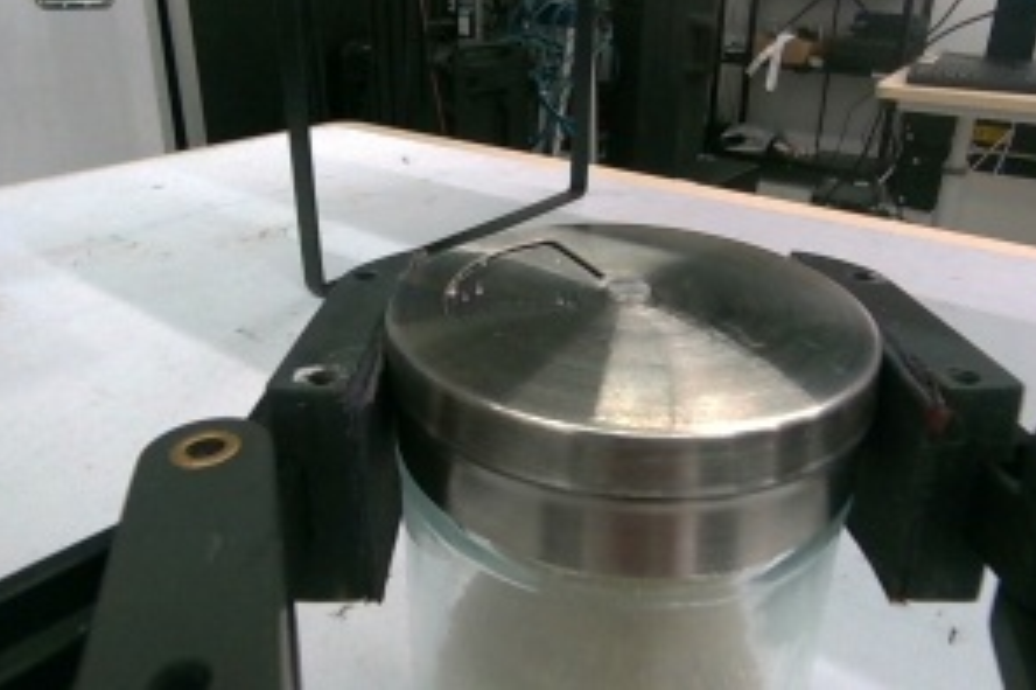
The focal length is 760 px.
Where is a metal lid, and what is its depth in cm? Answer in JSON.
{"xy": [631, 366], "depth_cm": 7.3}
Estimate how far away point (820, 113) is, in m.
3.111
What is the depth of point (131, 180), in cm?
48.4
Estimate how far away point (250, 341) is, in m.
0.286
